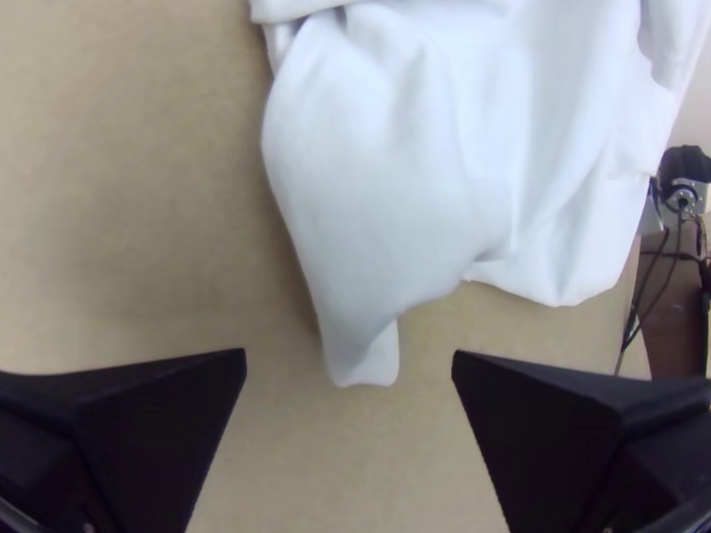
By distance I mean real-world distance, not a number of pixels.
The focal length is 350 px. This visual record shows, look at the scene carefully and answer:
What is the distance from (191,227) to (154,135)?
0.159 feet

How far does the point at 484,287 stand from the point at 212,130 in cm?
18.3

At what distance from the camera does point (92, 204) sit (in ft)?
0.39

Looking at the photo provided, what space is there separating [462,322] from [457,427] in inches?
2.60

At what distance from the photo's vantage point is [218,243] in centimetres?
14.5

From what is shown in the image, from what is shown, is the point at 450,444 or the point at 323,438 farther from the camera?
the point at 450,444

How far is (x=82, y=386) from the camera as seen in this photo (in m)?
0.04

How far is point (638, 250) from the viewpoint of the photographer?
0.39m

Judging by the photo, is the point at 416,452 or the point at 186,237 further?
the point at 416,452

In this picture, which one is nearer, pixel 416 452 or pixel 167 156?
pixel 167 156

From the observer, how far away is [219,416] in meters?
0.09

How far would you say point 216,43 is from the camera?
15.2cm

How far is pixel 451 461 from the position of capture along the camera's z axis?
0.19 meters

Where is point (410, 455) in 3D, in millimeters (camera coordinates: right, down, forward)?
(32, 108, 179)

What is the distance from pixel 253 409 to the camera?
144 millimetres

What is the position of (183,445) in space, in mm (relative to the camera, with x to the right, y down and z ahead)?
(-39, 41, 67)

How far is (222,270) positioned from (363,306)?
6.4 cm

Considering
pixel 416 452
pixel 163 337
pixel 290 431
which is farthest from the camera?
pixel 416 452

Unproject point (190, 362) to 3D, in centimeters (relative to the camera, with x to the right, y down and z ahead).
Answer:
(-4.0, 2.3, 7.7)

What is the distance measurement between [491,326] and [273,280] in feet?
0.47

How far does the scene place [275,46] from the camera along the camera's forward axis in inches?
5.52

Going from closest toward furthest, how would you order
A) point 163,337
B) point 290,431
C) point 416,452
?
point 163,337, point 290,431, point 416,452

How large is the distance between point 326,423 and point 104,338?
110mm
